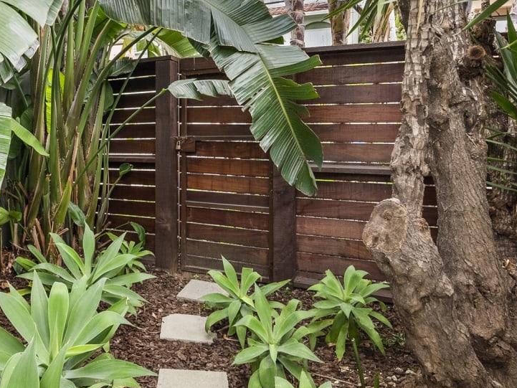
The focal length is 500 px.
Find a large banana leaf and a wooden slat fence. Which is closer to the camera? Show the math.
Large banana leaf: pixel (233, 57), depth ≈ 302.6 cm
Wooden slat fence: pixel (239, 178), depth ≈ 412.7 cm
Comparison: 302.6 < 412.7
Closer: large banana leaf
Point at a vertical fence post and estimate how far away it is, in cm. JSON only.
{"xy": [166, 168], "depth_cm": 427.7}
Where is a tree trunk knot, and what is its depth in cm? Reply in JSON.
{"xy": [386, 226], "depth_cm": 196.3}
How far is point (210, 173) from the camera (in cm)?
424.9
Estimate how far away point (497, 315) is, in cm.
208.0
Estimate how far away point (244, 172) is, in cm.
408.8
